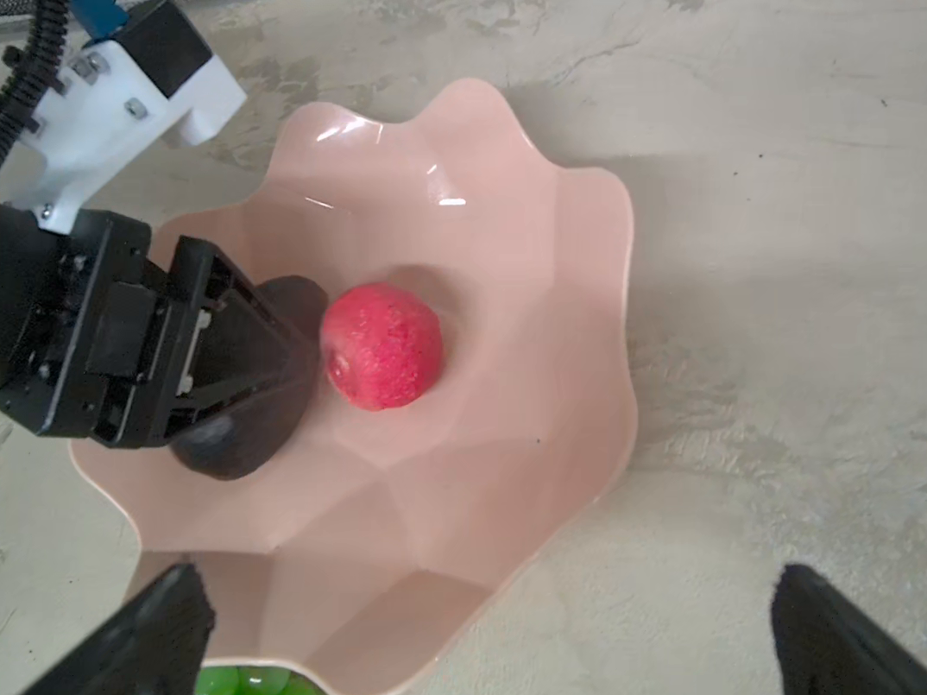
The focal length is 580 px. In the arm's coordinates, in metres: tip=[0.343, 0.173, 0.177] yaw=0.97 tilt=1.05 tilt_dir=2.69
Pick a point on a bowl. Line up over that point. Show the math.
Bowl: at (351, 552)
Spot straight below the gripper: (591, 643)
Gap right in the image ≈ -0.093 m
Gap up in the image ≈ 0.031 m
Image right, in the arm's axes = (cos(yaw), sin(yaw)) = (cos(0.97), sin(0.97)) = (0.565, 0.825)
Image up, in the arm's axes = (-sin(yaw), cos(yaw)) = (-0.825, 0.565)
Move = gap right * image right + gap up * image up = -0.093 * (0.565, 0.825) + 0.031 * (-0.825, 0.565) = (-0.078, -0.059) m
Goal = tip + move = (0.343, 0.173) + (-0.078, -0.059) = (0.265, 0.114) m
Distance to move = sqrt((-0.078)^2 + (-0.059)^2) = 0.098 m
Lined up already (within 0.02 m)? 0.098 >= 0.02, so no
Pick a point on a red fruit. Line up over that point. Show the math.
Red fruit: at (380, 330)
Spot straight below the gripper: (591, 643)
Gap right in the image ≈ -0.073 m
Gap up in the image ≈ 0.109 m
Image right, in the arm's axes = (cos(yaw), sin(yaw)) = (cos(0.97), sin(0.97)) = (0.565, 0.825)
Image up, in the arm's axes = (-sin(yaw), cos(yaw)) = (-0.825, 0.565)
Move = gap right * image right + gap up * image up = -0.073 * (0.565, 0.825) + 0.109 * (-0.825, 0.565) = (-0.131, 0.001) m
Goal = tip + move = (0.343, 0.173) + (-0.131, 0.001) = (0.212, 0.174) m
Distance to move = sqrt((-0.131)^2 + 0.001^2) = 0.131 m
Lined up already (within 0.02 m)? 0.131 >= 0.02, so no
